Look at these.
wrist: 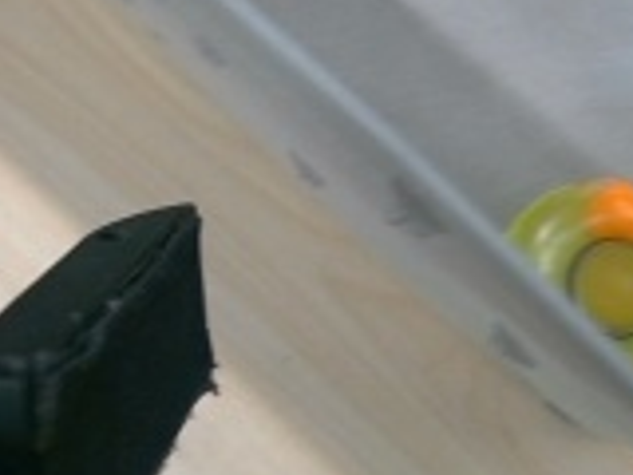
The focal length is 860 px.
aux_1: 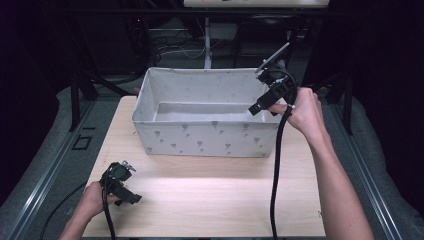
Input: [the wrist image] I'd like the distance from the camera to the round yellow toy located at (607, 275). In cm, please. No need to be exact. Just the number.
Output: 33
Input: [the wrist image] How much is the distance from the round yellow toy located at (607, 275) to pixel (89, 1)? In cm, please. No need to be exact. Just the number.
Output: 26
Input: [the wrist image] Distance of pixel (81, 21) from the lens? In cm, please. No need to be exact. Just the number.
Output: 41
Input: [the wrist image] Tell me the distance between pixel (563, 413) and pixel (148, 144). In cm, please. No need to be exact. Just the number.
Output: 22
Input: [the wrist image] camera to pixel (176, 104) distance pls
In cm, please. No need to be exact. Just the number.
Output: 40
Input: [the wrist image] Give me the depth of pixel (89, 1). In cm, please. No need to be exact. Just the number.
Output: 41
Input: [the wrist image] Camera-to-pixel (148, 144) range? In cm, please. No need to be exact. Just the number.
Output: 40
